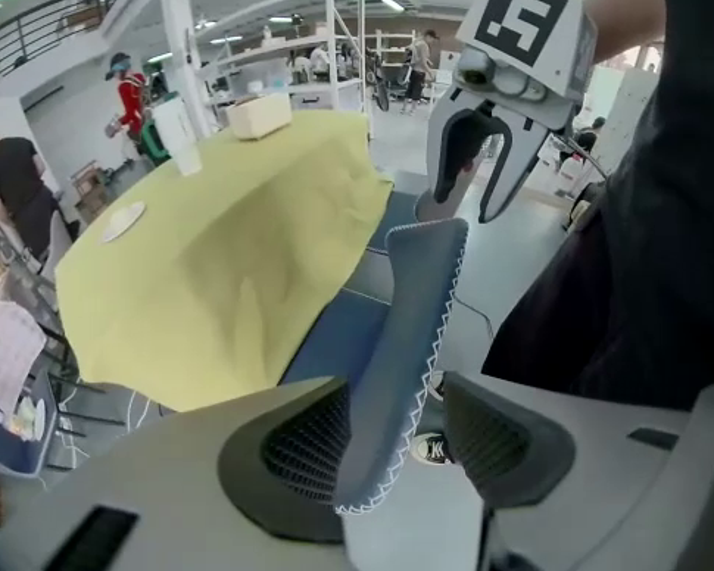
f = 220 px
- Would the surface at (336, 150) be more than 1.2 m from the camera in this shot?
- No
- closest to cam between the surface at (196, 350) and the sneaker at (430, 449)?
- Closer: the surface at (196, 350)
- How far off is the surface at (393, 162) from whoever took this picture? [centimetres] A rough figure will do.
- Somewhere near 250 cm.
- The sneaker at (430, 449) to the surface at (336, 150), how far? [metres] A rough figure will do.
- Best guess: 1.12 m.
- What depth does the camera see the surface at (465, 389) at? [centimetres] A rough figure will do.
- Somewhere near 7 cm.
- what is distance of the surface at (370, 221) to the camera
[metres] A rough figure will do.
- Estimated at 0.82 m.
